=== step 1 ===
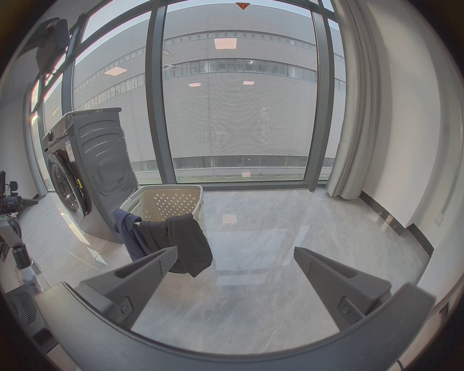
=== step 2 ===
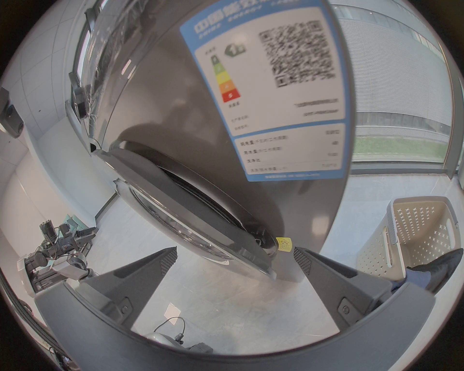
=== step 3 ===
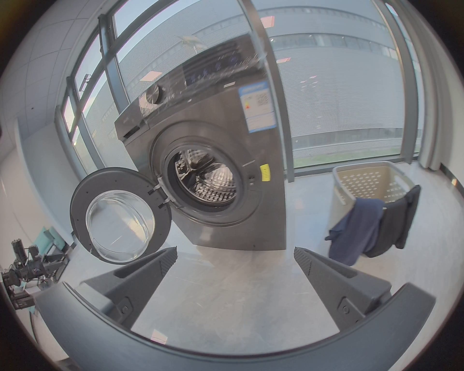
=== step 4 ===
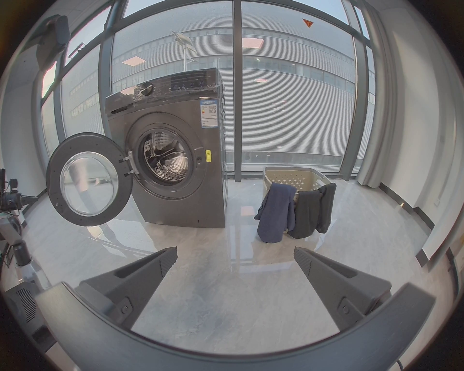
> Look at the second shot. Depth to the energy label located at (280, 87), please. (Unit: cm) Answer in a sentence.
The camera depth at the energy label located at (280, 87) is 4.6 cm.
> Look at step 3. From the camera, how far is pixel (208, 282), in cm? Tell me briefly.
Looking through the camera, pixel (208, 282) is about 55.7 cm away.
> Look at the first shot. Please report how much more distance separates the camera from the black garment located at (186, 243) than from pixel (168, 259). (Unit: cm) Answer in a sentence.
The black garment located at (186, 243) sits deeper in the scene than pixel (168, 259), by 32.7 cm.
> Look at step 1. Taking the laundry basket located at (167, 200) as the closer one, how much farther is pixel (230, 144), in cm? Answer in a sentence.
Compared with the laundry basket located at (167, 200), pixel (230, 144) is farther from the lens by 47.1 cm.
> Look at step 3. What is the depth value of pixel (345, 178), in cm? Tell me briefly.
The picture puts pixel (345, 178) at a depth of 47.6 cm.
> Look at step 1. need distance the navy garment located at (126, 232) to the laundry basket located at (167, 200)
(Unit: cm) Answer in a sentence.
The 3D distance between the navy garment located at (126, 232) and the laundry basket located at (167, 200) comes to 29.1 cm.
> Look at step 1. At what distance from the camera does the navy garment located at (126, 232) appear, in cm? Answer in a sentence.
As far as I can tell, the navy garment located at (126, 232) is 40.0 cm from the camera.
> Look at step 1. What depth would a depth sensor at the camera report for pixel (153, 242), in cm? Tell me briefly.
Pixel (153, 242) has a depth from the camera of 42.4 cm.
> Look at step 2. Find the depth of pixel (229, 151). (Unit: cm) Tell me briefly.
Pixel (229, 151) has a depth from the camera of 8.5 cm.
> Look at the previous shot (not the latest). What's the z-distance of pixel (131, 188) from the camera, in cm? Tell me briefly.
The camera sees pixel (131, 188) at a depth of 40.9 cm.
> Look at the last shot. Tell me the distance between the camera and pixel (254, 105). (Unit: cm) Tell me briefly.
From the lens, pixel (254, 105) is about 109.4 cm away.
